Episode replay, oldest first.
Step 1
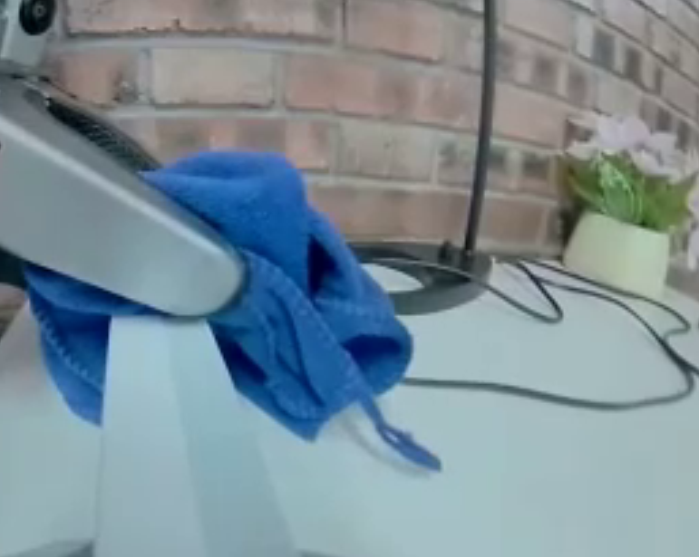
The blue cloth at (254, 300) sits 12.1 cm from the camera.
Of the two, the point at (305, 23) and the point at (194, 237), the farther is the point at (305, 23).
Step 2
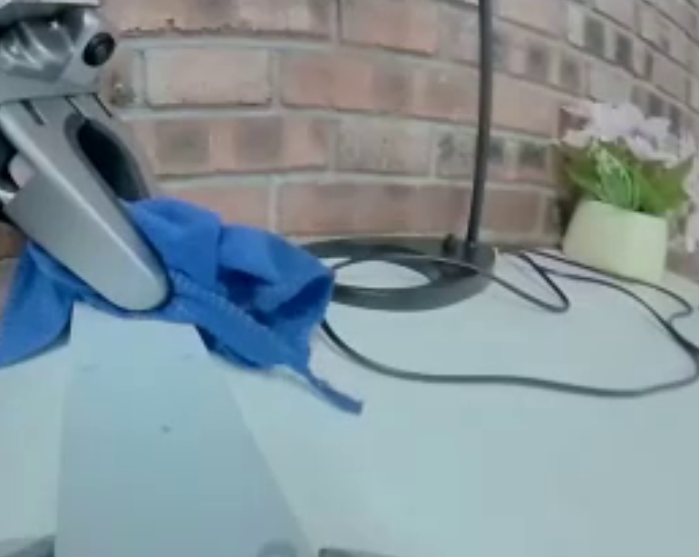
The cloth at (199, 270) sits 16.2 cm from the camera.
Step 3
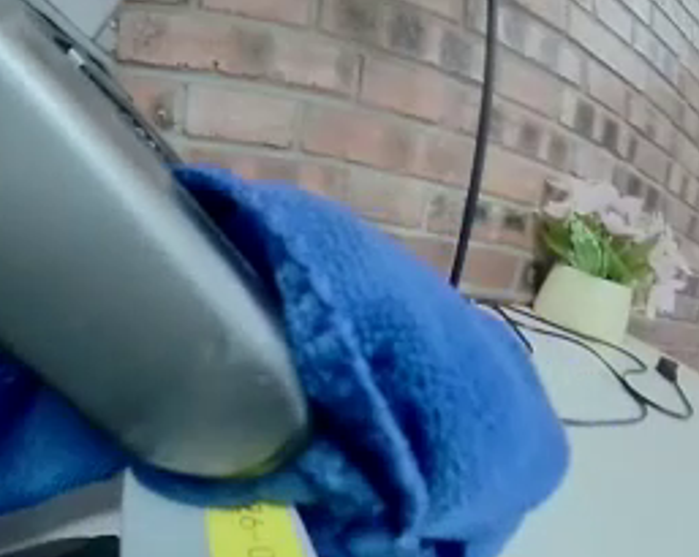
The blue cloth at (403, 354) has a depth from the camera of 5.9 cm.
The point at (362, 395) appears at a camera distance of 5.6 cm.
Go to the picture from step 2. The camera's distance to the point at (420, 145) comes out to 44.0 cm.
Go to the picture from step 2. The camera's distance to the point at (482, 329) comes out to 28.3 cm.
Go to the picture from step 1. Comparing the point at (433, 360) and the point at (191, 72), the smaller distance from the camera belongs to the point at (433, 360).
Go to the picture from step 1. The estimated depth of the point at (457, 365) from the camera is 24.2 cm.
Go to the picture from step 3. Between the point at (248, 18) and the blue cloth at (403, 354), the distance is 40.7 cm.
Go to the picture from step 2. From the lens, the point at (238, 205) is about 37.0 cm away.
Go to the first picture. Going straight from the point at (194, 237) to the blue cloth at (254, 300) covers 2.9 cm.
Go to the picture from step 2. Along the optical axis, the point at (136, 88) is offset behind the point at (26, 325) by 13.8 cm.
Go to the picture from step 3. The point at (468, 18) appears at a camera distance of 47.1 cm.
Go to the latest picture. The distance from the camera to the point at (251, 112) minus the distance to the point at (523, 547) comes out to 23.8 cm.
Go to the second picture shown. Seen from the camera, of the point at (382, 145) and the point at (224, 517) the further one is the point at (382, 145).
